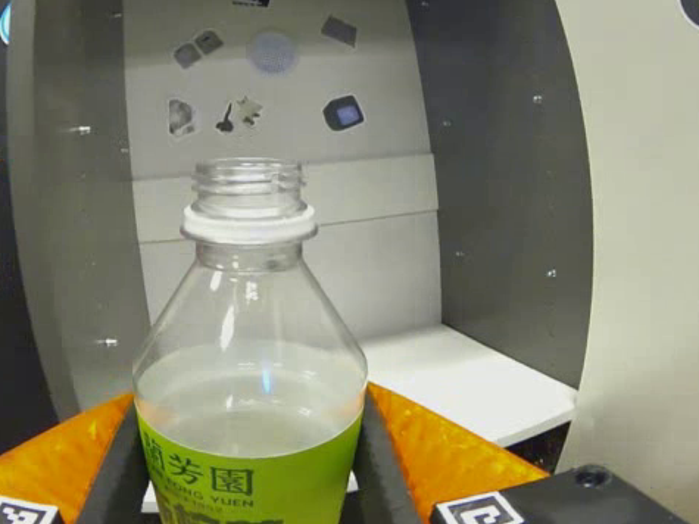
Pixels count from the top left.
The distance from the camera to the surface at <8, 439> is 60.9cm.
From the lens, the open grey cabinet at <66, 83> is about 23.2cm away.
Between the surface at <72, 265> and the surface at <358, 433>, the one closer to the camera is the surface at <358, 433>.
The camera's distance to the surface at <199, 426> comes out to 10.0cm.
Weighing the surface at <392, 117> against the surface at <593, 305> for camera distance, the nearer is the surface at <593, 305>.
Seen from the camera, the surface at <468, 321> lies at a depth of 54.3cm.
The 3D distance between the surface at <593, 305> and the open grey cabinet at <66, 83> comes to 41.5cm.
